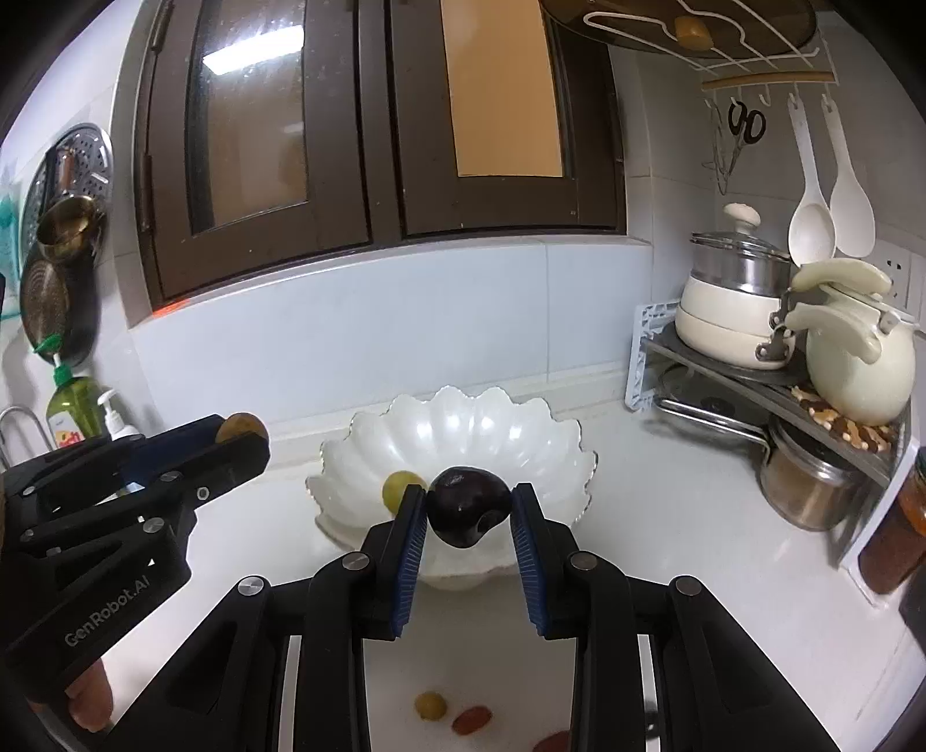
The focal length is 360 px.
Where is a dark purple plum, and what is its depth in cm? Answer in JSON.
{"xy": [467, 505], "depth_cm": 11.1}
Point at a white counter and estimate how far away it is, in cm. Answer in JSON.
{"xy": [665, 520], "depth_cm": 32.0}
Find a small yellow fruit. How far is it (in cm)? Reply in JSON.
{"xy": [430, 704], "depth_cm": 17.5}
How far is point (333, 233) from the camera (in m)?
0.42
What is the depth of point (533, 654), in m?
0.22
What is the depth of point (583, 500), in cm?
28.1
